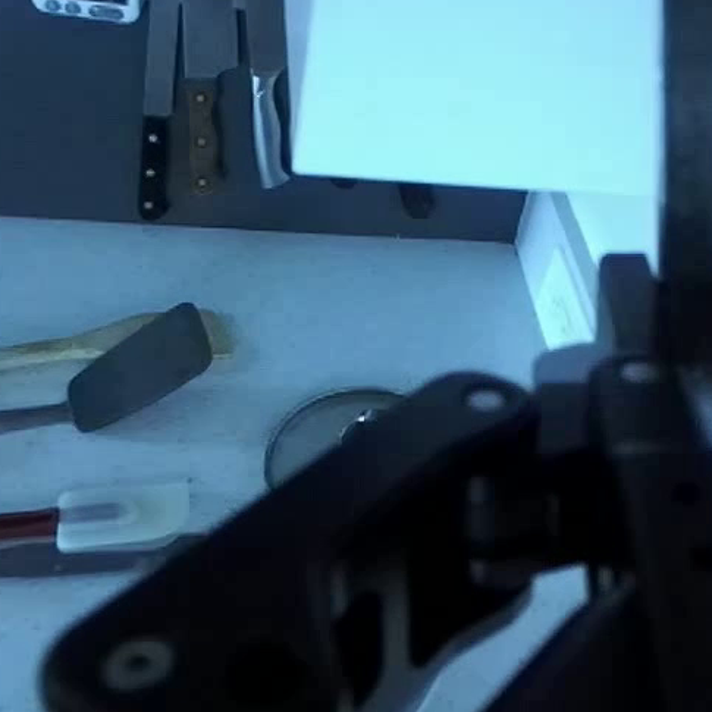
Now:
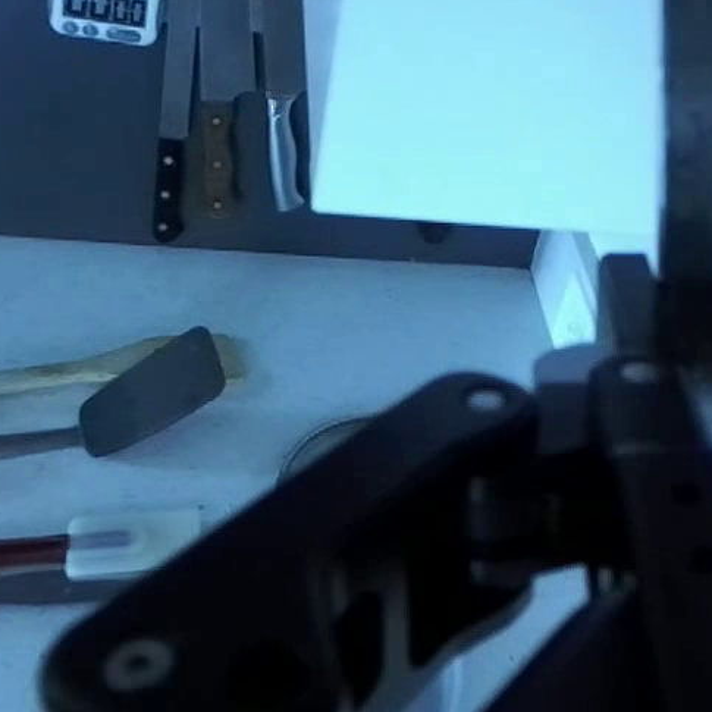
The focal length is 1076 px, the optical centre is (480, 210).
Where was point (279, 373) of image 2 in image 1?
[266, 348]
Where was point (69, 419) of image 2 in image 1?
[58, 395]
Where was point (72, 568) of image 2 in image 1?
[63, 541]
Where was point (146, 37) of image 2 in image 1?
[128, 14]
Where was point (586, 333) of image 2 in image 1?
[575, 317]
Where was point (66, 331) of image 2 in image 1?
[53, 309]
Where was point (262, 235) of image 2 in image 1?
[247, 212]
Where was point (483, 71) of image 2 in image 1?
[458, 33]
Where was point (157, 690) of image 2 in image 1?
on the gripper
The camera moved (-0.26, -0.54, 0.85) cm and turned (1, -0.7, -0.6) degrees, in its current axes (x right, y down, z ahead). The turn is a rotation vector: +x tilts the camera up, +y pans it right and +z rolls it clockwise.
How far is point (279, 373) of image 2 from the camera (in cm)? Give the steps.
In image 1: (266, 348)
Lens distortion: small
Corrected for the turn = (266, 348) rotated by (-1, 0.7, 0.6) degrees = (278, 365)
Disparity in y = 365 - 373 = -8 px, too small to triangulate
Depth by eye: about 92.9 cm
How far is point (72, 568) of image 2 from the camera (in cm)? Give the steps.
In image 1: (63, 541)
Lens distortion: small
Corrected for the turn = (63, 541) rotated by (-1, 0.7, 0.6) degrees = (72, 556)
Disparity in y = 556 - 568 = -12 px
Pixels from centre = 556 - 210 = 346 px
Depth = (focal length * move down - pixels from centre * move ahead) / disparity = (1076 * (-0.54) - 346 * 0.85) / (-12) = (-581.04 - 294.1) / (-12) = -875.14 / (-12) = 72.9 cm
